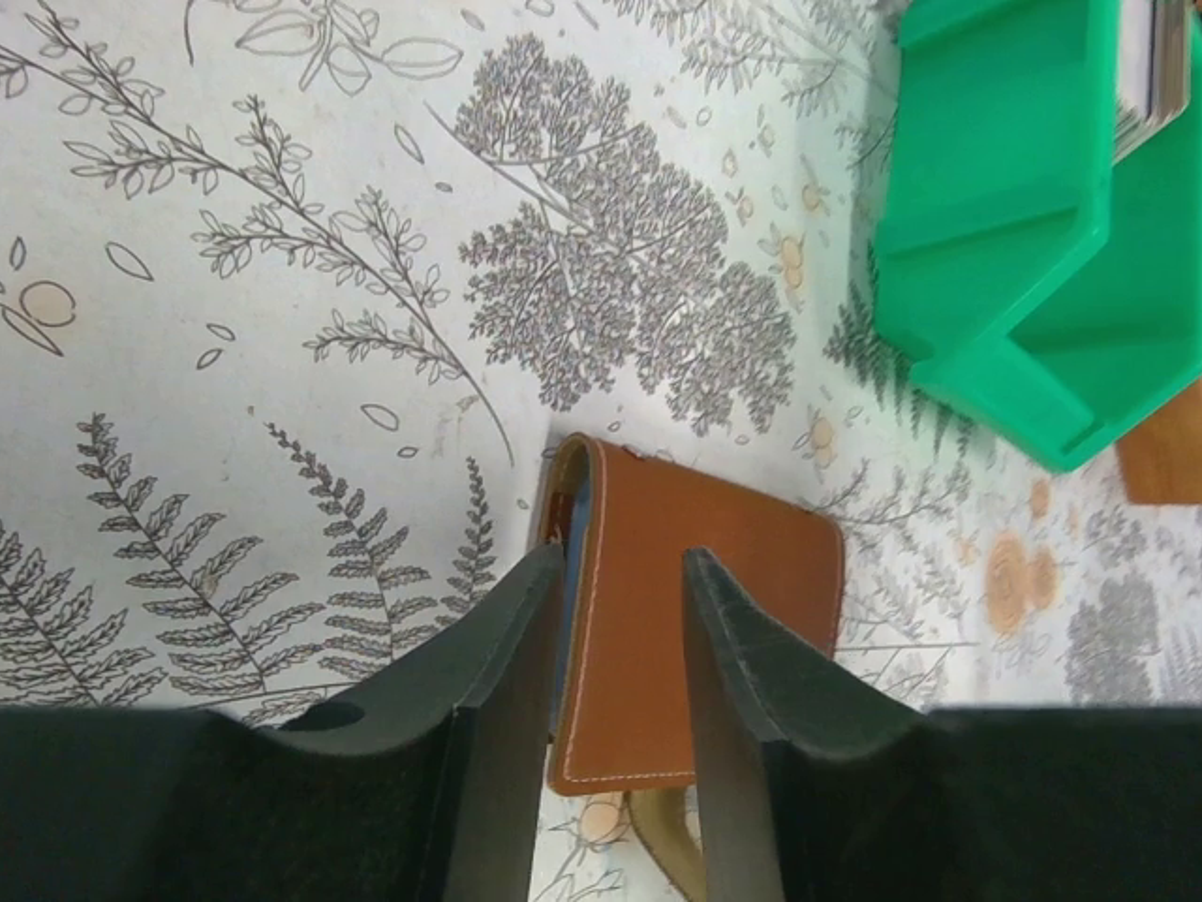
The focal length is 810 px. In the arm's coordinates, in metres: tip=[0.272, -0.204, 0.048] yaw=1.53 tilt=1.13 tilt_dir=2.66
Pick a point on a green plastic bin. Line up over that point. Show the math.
Green plastic bin: pixel (1043, 245)
Spot straight below the gripper: (490, 554)
Offset right in the image ≈ 0.151 m
Offset up in the image ≈ 0.092 m
Image right, in the arm's axes = (cos(yaw), sin(yaw)) = (cos(1.53), sin(1.53)) = (0.041, 0.999)
Image up, in the arm's axes = (-sin(yaw), cos(yaw)) = (-0.999, 0.041)
Move = offset right · image right + offset up · image up = 0.151 · (0.041, 0.999) + 0.092 · (-0.999, 0.041) = (-0.086, 0.155) m
New position = tip + move = (0.272, -0.204) + (-0.086, 0.155) = (0.186, -0.049) m
Length of the move = √((-0.086)² + 0.155²) = 0.177 m
Lined up already (within 0.02 m)? 0.177 ≥ 0.02, so no
